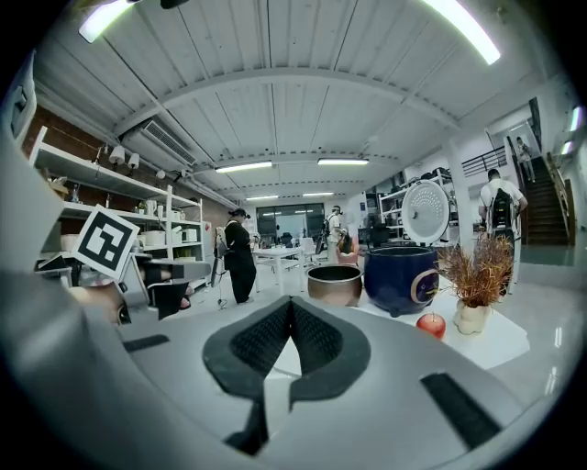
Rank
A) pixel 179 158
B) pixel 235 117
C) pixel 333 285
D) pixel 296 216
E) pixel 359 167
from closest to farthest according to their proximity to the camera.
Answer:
pixel 333 285
pixel 235 117
pixel 179 158
pixel 359 167
pixel 296 216

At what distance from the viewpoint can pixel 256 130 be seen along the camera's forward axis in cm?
209.7

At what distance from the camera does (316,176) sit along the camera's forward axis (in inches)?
170.67

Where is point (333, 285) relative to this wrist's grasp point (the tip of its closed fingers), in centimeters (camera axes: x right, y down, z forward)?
(14.2, 13.3, 32.9)

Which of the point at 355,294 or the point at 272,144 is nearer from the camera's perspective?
the point at 355,294

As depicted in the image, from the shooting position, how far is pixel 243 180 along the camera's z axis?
4130mm

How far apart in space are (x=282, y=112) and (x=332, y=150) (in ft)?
5.088

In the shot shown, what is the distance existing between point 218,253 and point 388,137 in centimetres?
382.3

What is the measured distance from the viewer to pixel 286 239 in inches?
207.03

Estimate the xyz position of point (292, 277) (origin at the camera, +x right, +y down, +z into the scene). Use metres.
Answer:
(-0.023, 1.150, 3.194)

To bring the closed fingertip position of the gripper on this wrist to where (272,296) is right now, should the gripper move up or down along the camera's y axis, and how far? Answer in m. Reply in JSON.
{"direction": "down", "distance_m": 1.113}

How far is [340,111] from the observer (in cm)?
173.1

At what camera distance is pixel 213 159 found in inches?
107.14

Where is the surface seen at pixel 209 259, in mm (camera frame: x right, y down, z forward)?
(-2037, 732, 3051)

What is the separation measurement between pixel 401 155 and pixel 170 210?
5300 mm

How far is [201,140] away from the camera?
6.701 feet

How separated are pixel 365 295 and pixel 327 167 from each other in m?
3.843

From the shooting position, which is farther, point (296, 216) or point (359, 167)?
point (296, 216)

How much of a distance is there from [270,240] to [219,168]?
348.1 centimetres

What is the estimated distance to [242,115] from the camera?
1686 mm

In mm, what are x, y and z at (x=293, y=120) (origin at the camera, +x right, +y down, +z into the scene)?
(0, -1786, 1940)

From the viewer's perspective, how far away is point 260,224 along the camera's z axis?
216.32 inches

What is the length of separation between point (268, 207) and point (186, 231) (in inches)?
134.43

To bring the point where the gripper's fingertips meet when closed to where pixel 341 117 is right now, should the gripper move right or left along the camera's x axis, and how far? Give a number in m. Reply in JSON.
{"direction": "right", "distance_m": 0.814}

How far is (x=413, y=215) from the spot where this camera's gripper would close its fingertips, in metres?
0.694

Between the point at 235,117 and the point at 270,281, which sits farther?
the point at 270,281

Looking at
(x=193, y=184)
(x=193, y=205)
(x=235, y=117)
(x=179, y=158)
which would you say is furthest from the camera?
(x=193, y=184)
